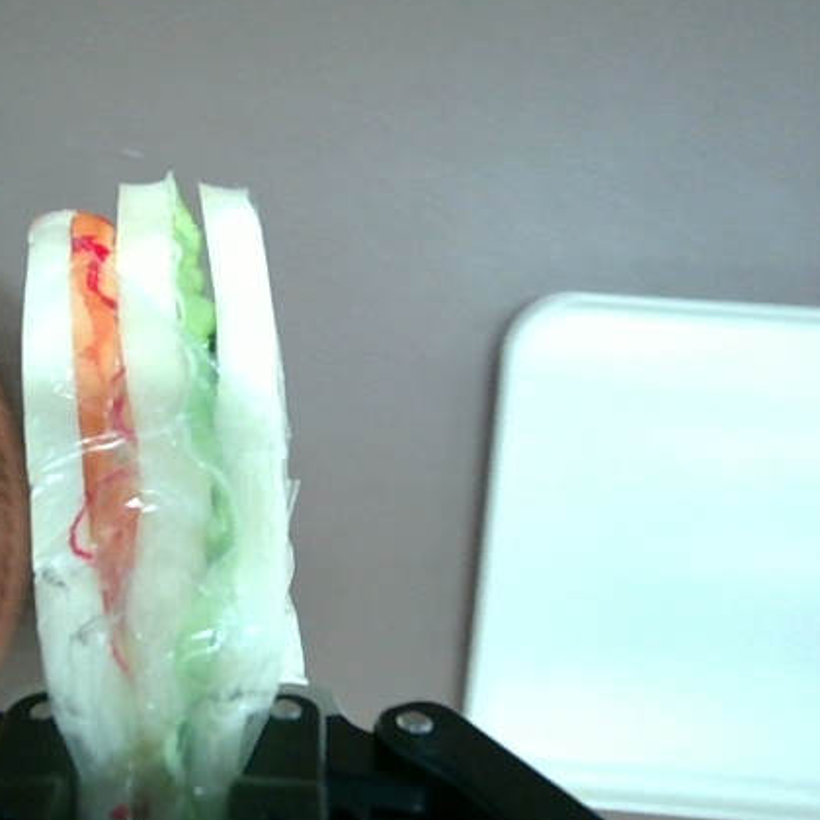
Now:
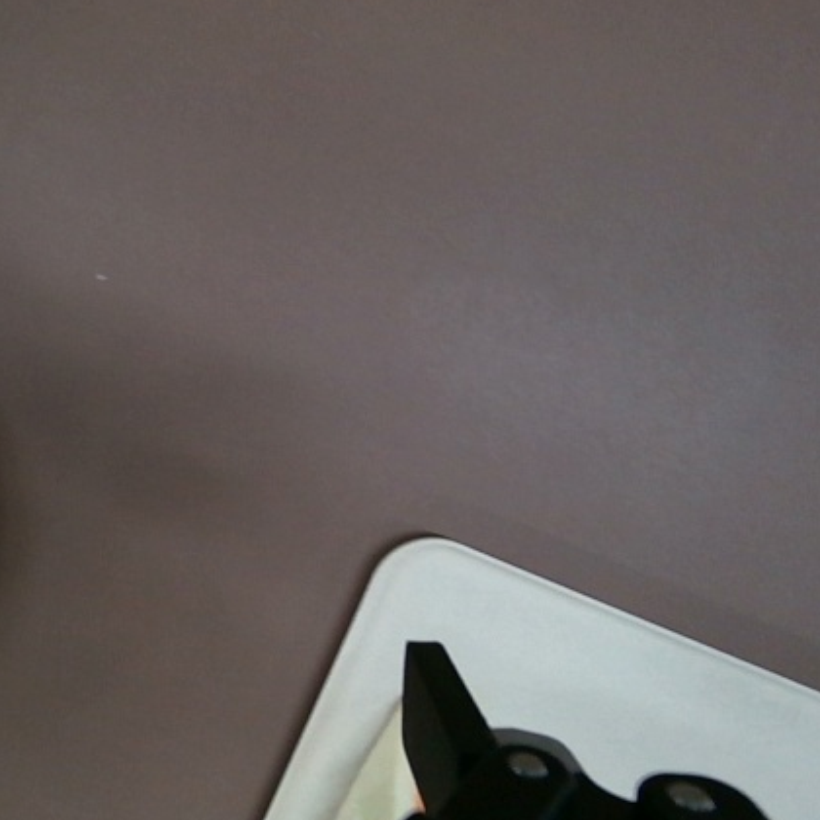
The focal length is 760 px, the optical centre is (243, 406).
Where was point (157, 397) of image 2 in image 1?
hidden
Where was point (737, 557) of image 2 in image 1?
out of view
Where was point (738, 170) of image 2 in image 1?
out of view
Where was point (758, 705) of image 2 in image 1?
out of view
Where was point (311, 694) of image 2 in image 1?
[480, 511]
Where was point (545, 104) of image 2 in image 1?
out of view
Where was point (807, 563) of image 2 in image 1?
out of view
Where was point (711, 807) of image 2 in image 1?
on the gripper
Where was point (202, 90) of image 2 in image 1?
out of view
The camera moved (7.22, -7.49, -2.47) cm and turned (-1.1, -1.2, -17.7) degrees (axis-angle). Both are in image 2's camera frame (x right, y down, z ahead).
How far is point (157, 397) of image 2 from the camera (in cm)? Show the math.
Same point in image 1: hidden, so can't triangulate
Depth by eye: about 40.7 cm
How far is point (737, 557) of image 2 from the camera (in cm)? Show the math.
Same point in image 1: out of view, so can't triangulate
Depth by eye: about 38.5 cm
